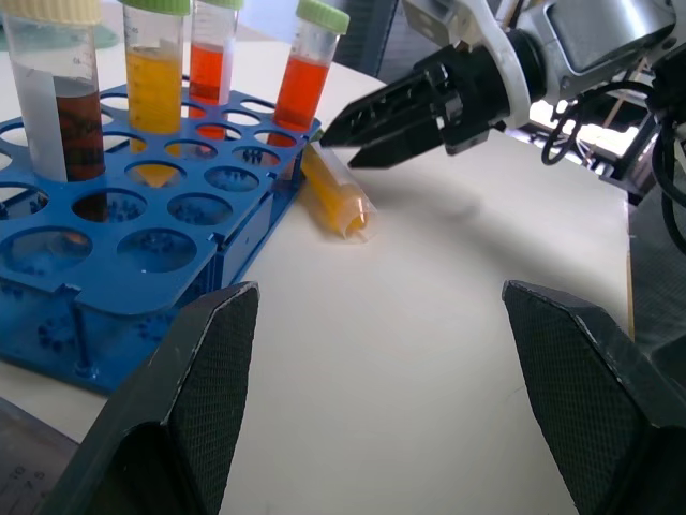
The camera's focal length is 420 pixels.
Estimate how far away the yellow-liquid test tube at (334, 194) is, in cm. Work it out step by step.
Real size: about 3.8 cm
Opposite edges: (312, 210), (354, 181)
Size in pixels = sqrt((354 - 312)^2 + (210 - 181)^2) = 51 px
Depth = focal length * real size / size in pixels = 420 * 3.8 / 51 = 31.3 cm
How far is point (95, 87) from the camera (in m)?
0.143
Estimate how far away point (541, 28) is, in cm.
24.3
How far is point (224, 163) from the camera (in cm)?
20.4
